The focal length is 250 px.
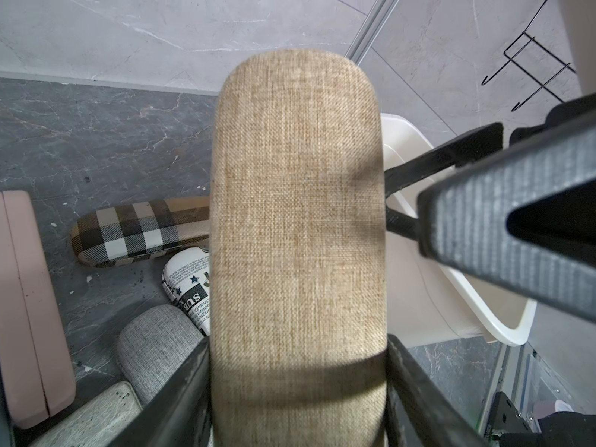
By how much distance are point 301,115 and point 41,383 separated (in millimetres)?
225

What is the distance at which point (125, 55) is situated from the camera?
404 mm

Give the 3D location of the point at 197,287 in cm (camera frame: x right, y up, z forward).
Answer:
(-10.5, -6.2, 26.6)

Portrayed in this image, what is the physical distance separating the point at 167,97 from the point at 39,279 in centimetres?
36.6

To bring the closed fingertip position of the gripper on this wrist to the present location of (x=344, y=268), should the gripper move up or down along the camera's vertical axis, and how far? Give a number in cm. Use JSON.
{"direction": "up", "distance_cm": 3.3}

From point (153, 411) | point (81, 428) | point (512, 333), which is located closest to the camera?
point (153, 411)

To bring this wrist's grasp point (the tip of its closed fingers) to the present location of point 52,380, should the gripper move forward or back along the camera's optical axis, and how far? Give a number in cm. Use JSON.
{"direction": "forward", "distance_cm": 7.0}

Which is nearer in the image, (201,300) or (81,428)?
(81,428)

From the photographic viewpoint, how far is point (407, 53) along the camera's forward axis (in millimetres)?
599

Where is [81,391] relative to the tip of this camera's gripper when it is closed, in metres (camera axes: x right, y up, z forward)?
(-0.181, -0.084, 0.118)

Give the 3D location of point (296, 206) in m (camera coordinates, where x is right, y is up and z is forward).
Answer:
(0.000, 0.005, 0.080)

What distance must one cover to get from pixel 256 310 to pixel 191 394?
0.095ft

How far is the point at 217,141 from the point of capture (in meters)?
0.086

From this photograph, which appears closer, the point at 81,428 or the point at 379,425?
the point at 379,425

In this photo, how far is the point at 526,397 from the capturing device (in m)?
0.471

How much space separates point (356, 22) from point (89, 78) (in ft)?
1.931

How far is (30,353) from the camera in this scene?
166mm

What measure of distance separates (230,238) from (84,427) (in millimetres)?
212

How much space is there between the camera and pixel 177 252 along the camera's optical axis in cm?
30.7

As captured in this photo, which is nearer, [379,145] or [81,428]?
[379,145]

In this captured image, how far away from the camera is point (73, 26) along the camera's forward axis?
0.346m

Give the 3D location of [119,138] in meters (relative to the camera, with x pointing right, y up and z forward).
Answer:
(-0.257, 0.116, 0.359)

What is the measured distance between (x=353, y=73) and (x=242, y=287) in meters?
0.077

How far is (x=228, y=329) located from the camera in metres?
0.082

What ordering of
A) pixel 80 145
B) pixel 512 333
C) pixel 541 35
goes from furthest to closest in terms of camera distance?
pixel 541 35
pixel 80 145
pixel 512 333

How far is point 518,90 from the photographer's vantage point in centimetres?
47.5

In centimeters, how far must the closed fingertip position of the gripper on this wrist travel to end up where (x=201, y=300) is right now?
19.3
